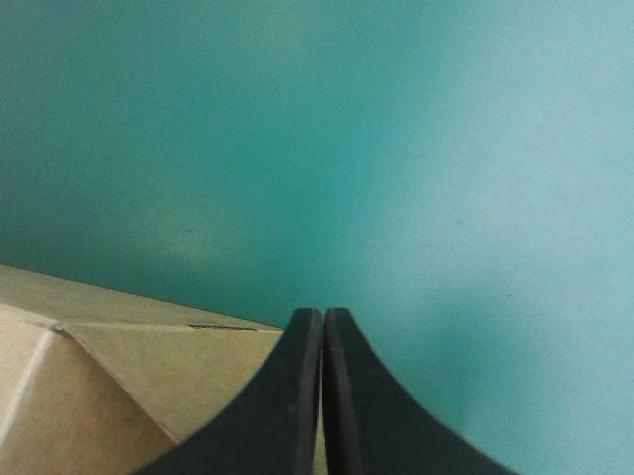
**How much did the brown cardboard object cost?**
Can't tell from the photo

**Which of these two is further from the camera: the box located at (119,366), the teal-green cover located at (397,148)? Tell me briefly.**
I'd go with the teal-green cover.

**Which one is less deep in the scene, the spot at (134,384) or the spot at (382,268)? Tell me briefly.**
the spot at (134,384)

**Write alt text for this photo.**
A dark gripper reaches in beside a brown cardboard object on a plain teal surface.

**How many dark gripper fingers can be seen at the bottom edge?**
Two

